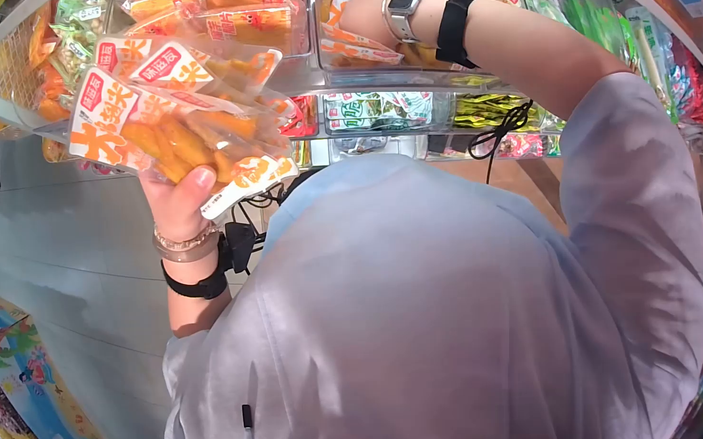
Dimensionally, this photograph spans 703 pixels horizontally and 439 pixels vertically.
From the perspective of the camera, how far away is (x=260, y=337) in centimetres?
19.6

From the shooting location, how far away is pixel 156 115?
12.5 centimetres

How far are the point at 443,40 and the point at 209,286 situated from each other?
1.047 feet

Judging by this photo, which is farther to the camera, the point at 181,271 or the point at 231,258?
the point at 231,258

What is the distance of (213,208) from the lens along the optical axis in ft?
0.66

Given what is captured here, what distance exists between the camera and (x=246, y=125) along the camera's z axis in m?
0.17

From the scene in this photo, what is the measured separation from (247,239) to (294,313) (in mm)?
136

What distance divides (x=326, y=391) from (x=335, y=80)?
35.3 centimetres

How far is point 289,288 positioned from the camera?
20.2cm

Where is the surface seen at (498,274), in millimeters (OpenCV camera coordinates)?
(83, 33, 150)

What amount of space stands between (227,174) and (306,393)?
15.0 cm

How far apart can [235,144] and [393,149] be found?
81.3cm

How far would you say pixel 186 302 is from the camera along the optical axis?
27.7 cm

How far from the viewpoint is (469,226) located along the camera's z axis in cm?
18.9

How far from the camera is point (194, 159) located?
0.15 metres

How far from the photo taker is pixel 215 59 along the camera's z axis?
15.1 cm

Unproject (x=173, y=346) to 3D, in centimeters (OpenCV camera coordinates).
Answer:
(-19.8, 15.4, 26.9)

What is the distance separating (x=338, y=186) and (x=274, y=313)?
0.17 meters

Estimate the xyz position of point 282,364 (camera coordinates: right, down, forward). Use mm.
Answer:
(-45, 100, 180)
